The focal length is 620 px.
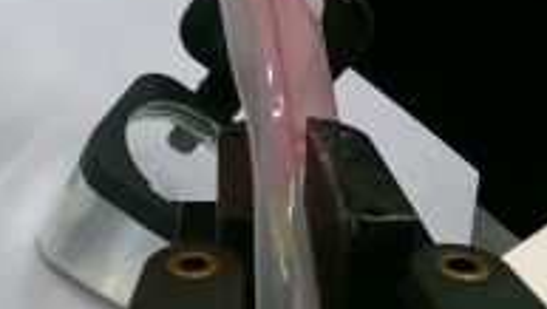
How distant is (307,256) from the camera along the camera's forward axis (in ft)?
0.287

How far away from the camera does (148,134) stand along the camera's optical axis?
37.2 cm

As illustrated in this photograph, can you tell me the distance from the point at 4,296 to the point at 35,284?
0.015 meters

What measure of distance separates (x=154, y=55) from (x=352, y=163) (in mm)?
349

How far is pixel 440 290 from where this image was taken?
0.072 meters

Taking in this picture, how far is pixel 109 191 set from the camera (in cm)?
24.0

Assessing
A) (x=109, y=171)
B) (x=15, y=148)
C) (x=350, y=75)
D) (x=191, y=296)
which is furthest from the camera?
(x=350, y=75)

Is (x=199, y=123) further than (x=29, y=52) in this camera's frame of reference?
No

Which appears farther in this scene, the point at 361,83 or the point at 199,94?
the point at 361,83

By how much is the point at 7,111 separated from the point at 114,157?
4.65 inches

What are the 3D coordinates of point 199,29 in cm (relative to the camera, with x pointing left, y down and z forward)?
(3.4, -5.7, 27.9)

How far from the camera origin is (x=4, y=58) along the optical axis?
34.5 cm

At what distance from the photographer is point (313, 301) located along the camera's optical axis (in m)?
0.084

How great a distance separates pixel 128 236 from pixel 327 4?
0.421 feet

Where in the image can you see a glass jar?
(109, 211)

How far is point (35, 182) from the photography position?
309 millimetres

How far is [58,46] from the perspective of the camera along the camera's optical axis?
0.373 meters

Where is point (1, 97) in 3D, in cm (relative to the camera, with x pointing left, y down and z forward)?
(15.0, -3.1, 32.7)
